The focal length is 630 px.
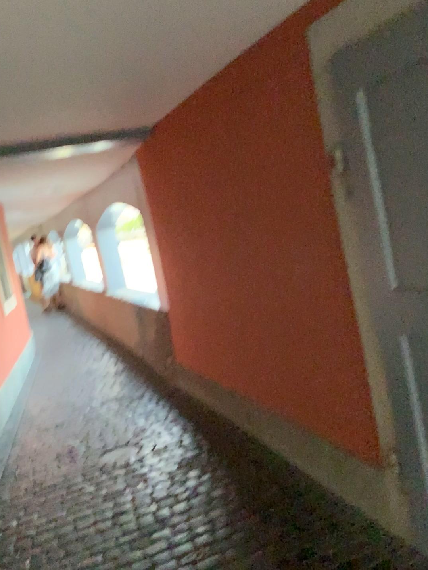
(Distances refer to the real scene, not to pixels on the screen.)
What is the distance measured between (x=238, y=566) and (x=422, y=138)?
1.79 meters

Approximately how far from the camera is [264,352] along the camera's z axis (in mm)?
3417

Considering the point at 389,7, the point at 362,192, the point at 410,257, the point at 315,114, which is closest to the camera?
the point at 389,7

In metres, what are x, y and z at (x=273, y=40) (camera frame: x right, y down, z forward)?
(0.25, -1.02, 2.60)

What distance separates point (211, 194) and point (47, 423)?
2.35m

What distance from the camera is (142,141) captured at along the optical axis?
15.3 ft

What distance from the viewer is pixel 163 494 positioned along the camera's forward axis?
130 inches

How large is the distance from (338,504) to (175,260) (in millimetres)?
2276

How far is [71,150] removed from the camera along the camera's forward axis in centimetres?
436

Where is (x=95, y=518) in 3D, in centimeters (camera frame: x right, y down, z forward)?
(-59, 117, 321)

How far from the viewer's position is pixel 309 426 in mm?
3124

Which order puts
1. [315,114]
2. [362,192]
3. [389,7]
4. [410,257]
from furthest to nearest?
1. [315,114]
2. [362,192]
3. [410,257]
4. [389,7]

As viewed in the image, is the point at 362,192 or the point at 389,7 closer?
the point at 389,7

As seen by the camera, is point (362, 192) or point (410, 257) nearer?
point (410, 257)

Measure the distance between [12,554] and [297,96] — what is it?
2451 mm

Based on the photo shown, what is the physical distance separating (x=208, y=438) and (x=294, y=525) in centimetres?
124

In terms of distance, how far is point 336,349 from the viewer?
2.70 m

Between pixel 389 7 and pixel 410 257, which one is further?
pixel 410 257

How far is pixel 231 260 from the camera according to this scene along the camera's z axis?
140 inches

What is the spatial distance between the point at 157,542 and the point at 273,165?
5.82 ft

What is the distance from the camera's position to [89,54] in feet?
7.79

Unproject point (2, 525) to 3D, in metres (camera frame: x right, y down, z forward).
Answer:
(-1.10, 1.25, 3.35)

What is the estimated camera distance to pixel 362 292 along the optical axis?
2.36 m
